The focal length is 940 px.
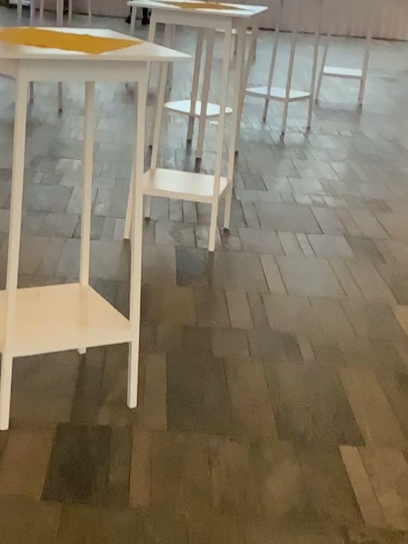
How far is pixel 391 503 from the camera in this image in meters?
2.81

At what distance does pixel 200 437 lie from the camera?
10.1 feet

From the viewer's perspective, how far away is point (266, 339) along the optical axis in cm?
389

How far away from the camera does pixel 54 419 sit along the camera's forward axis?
3078 millimetres

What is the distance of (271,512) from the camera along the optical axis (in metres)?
2.70

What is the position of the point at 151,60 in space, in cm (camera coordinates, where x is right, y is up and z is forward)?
(-15, 60, 269)

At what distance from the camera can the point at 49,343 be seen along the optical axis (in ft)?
9.49

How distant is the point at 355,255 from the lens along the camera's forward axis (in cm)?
500

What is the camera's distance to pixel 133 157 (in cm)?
304

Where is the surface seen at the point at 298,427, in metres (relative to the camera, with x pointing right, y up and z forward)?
(0.32, -0.53, 3.20)

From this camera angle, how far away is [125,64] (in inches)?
106
